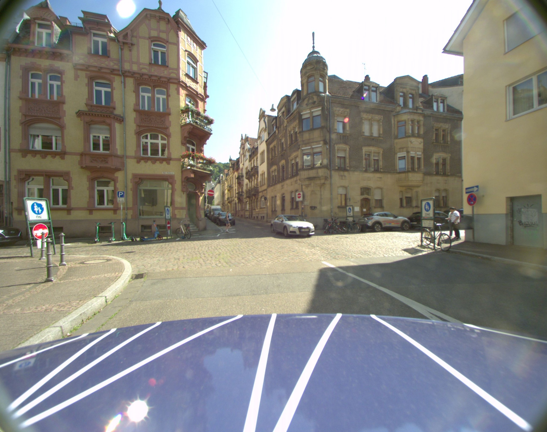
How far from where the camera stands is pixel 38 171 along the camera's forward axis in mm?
12500

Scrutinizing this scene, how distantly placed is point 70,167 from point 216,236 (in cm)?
1064

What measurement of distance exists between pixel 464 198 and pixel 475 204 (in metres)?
0.70

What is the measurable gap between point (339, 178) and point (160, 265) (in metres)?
15.8

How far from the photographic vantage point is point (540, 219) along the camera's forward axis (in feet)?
23.7

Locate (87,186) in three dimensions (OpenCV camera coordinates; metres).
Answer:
(-12.79, -2.15, 13.14)

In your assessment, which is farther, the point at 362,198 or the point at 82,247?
the point at 362,198

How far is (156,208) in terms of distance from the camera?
19.6 meters

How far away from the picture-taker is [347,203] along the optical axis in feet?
59.1

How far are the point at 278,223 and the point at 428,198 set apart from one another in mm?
17418

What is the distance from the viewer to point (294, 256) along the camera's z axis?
24.3ft

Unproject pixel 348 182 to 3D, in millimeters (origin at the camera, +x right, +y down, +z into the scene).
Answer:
(6883, -3290, 17890)

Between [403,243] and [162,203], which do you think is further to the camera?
[162,203]

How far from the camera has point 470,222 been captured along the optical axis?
8.72 meters

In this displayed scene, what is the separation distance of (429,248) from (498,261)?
2.44 m

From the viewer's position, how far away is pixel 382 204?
1903 centimetres

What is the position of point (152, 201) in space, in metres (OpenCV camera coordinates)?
(-12.47, -1.66, 19.59)

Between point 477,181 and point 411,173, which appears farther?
point 411,173

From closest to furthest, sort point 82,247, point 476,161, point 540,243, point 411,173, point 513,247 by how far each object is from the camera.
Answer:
point 540,243 → point 513,247 → point 476,161 → point 82,247 → point 411,173

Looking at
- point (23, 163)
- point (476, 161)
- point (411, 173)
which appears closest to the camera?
point (476, 161)

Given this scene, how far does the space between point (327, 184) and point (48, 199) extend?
66.8 ft

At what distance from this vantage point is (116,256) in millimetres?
8047

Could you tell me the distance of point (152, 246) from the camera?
1045 cm
